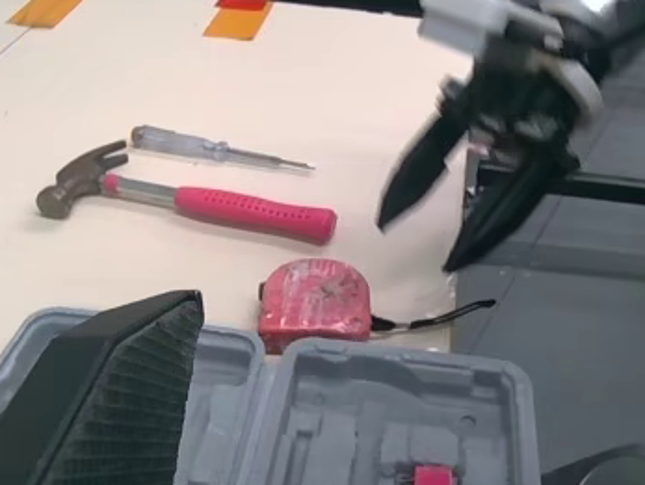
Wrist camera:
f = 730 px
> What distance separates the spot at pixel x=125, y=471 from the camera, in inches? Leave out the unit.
3.0
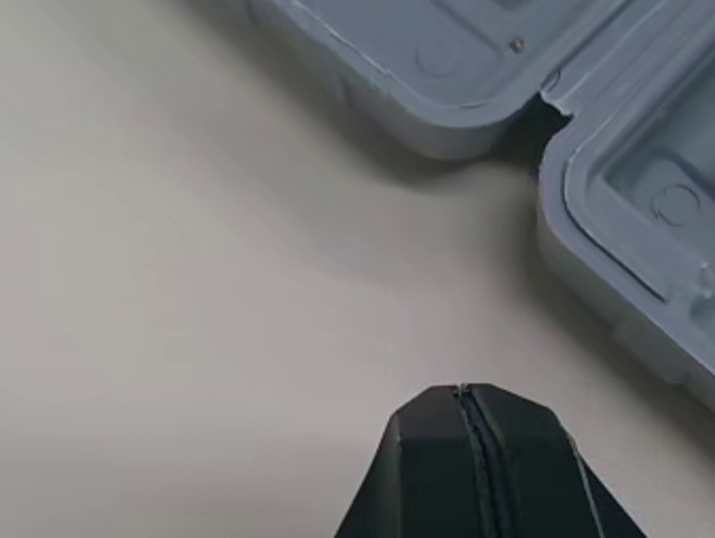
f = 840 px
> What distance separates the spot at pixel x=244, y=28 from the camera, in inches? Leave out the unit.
6.3
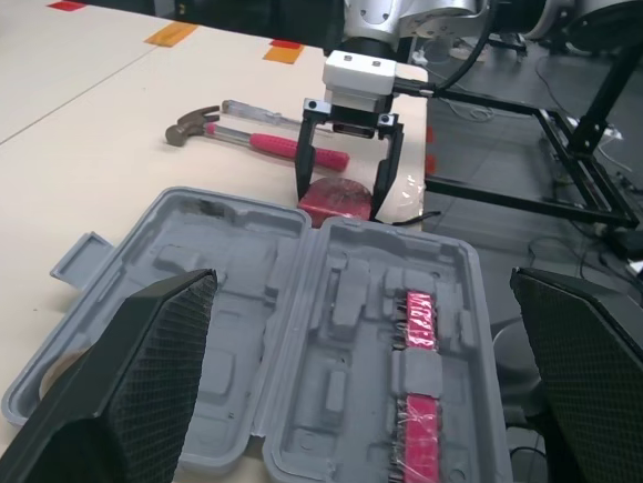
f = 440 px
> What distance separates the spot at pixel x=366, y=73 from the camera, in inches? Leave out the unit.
11.6
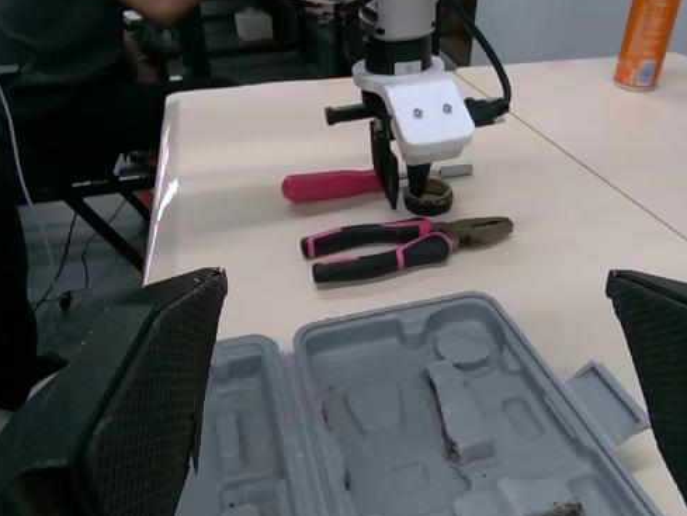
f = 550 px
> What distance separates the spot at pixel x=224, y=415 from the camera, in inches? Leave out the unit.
10.9
